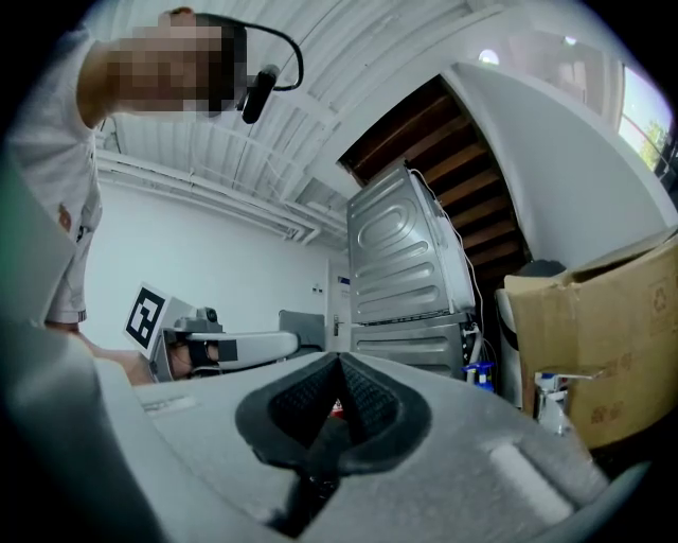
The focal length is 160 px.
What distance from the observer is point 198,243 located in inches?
62.43

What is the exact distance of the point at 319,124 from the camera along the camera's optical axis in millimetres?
1259

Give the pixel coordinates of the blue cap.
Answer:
(481, 368)

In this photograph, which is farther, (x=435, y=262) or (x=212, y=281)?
(x=212, y=281)

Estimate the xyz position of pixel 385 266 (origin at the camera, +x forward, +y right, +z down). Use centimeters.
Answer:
(72.1, 20.3, -2.0)

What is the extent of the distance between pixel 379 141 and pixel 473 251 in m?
1.689

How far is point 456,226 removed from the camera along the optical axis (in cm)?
149.4

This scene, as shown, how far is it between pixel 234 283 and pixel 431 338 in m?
2.062

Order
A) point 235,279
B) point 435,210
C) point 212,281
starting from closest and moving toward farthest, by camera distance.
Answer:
1. point 435,210
2. point 212,281
3. point 235,279

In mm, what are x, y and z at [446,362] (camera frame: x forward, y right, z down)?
(425, 344, 297)

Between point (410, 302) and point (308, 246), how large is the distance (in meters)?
2.337

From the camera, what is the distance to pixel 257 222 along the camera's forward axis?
2073 mm

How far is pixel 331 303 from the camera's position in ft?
8.563

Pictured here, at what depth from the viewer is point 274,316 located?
1.950m

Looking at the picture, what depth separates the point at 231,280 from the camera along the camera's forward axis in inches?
68.56

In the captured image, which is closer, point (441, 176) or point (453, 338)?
point (453, 338)

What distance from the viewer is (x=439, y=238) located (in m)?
0.604

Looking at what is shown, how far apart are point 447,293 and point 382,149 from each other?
151.6cm
